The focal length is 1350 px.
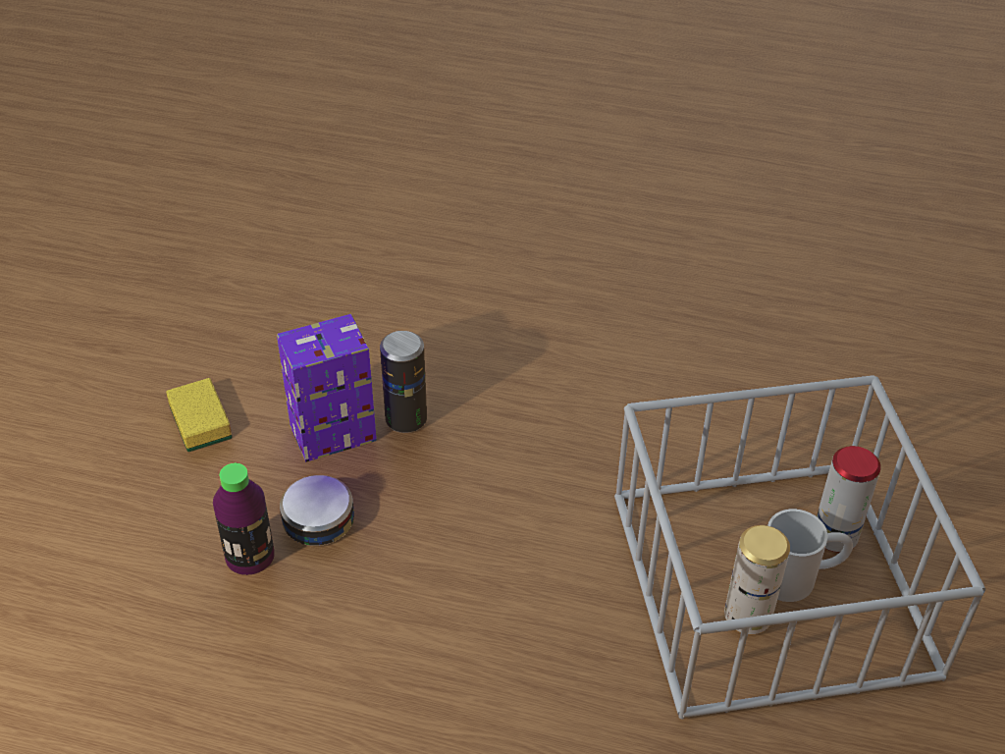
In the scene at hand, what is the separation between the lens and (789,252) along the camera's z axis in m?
1.959

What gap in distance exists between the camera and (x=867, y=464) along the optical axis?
1495 millimetres

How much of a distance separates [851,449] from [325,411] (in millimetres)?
613

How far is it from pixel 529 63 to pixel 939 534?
111.4 centimetres

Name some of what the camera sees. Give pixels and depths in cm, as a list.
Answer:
- bottle (242,521): 147.9 cm

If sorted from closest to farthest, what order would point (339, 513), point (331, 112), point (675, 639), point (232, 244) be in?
point (675, 639)
point (339, 513)
point (232, 244)
point (331, 112)

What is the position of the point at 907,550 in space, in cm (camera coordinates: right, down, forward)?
(47.3, 20.2, 158.1)

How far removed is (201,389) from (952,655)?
943mm

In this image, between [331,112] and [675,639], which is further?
[331,112]

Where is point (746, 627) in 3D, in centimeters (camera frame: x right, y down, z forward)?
(23.7, 24.3, 131.3)

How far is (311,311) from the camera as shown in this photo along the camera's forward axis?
186.0 centimetres

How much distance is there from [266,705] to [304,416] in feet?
1.153

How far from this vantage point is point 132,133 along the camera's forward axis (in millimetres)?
2152

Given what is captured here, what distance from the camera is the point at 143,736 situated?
1400 millimetres

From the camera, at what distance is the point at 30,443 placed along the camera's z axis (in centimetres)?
168.5

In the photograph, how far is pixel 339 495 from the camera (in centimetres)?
158.5

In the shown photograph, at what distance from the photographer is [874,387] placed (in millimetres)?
1542

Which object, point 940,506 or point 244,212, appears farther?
point 244,212
